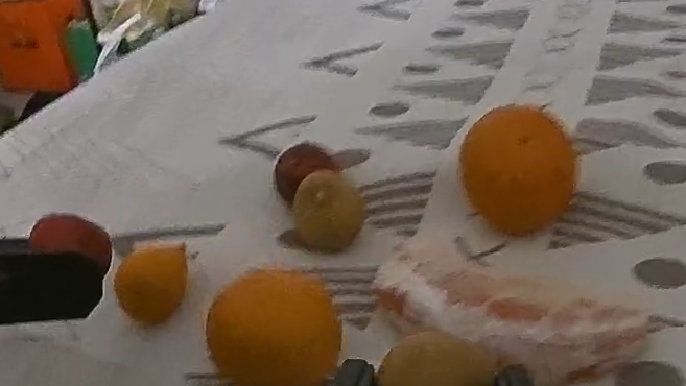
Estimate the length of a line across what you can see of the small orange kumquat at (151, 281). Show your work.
Physical size: about 2.7 cm
Endpoints: (151, 245), (151, 327)
Apparent size = 327 - 245 = 82 px
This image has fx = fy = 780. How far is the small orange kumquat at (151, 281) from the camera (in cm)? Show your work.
Distance from the camera = focal length * physical size / apparent size = 780 * 2.7 / 82 = 25.7 cm
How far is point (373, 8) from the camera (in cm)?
48.1
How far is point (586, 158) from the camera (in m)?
0.29
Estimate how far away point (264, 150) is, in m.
0.33
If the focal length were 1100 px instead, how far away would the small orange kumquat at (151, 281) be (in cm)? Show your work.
Distance from the camera = focal length * physical size / apparent size = 1100 * 2.7 / 82 = 36.2 cm
